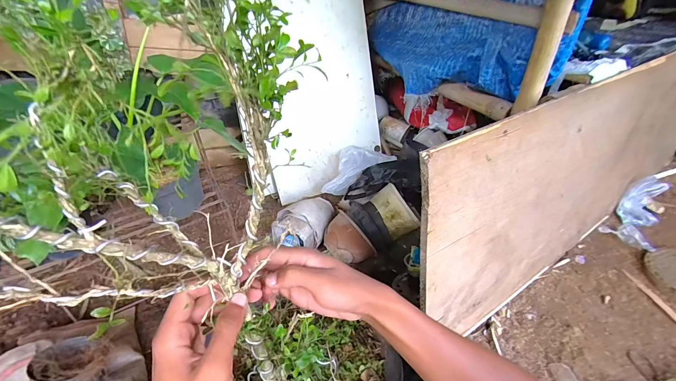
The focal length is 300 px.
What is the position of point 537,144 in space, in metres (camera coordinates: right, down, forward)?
(0.472, -0.108, 0.720)

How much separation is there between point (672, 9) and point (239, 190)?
2173 mm

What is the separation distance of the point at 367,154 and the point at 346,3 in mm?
625

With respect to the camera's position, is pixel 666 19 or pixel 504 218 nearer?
pixel 504 218

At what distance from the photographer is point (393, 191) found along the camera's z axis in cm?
109.1

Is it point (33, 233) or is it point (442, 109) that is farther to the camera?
point (442, 109)

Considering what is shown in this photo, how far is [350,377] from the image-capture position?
1.215 ft

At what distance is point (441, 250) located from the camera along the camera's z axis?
2.158ft

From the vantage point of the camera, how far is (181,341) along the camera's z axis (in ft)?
0.795

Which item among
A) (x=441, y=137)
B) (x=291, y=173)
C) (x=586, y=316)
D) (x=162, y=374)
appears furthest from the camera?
(x=441, y=137)

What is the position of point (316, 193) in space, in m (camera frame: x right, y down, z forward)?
(-0.101, 0.012, 1.467)

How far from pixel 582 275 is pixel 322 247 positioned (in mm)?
903

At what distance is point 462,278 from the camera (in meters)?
0.764

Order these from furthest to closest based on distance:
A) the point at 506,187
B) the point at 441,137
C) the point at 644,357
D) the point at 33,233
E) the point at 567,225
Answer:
the point at 441,137 → the point at 567,225 → the point at 644,357 → the point at 506,187 → the point at 33,233

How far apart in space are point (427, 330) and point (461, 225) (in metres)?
0.396

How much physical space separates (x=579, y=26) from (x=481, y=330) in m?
0.844

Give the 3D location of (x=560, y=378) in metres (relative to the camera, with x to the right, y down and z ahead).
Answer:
(0.578, 0.488, 0.792)

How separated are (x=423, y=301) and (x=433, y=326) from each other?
0.410 metres

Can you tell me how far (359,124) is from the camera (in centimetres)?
148.5

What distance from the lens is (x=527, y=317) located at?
0.938m

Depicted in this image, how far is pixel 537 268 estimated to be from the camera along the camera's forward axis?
0.999 m

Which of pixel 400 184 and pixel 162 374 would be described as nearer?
pixel 162 374

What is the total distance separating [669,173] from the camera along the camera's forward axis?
4.780 feet
